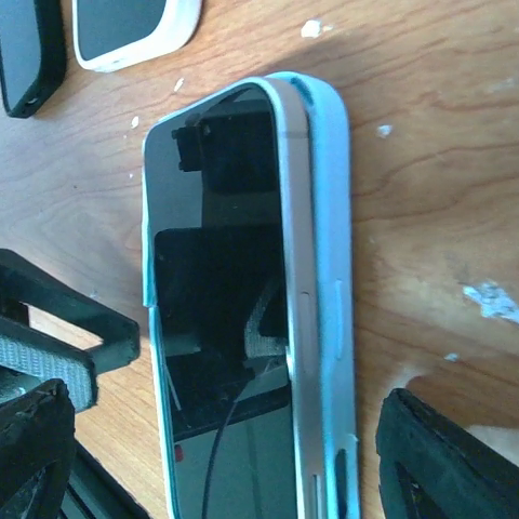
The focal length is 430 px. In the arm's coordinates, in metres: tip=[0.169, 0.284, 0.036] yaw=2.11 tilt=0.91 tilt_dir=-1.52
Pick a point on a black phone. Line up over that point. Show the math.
Black phone: pixel (29, 29)
Spot straight below the gripper: (265, 387)
Offset right in the image ≈ -0.159 m
Offset up in the image ≈ 0.135 m
Image right, in the arm's axes = (cos(yaw), sin(yaw)) = (cos(2.11), sin(2.11)) = (-0.513, 0.858)
Image up, in the arm's axes = (-sin(yaw), cos(yaw)) = (-0.858, -0.513)
Move = offset right × image right + offset up × image up = -0.159 × (-0.513, 0.858) + 0.135 × (-0.858, -0.513) = (-0.034, -0.206) m
New position = tip + move = (0.169, 0.284) + (-0.034, -0.206) = (0.135, 0.078) m
Distance to move = √((-0.034)² + (-0.206)²) = 0.209 m
Lined up before moving (within 0.02 m)? 0.209 ≥ 0.02, so no
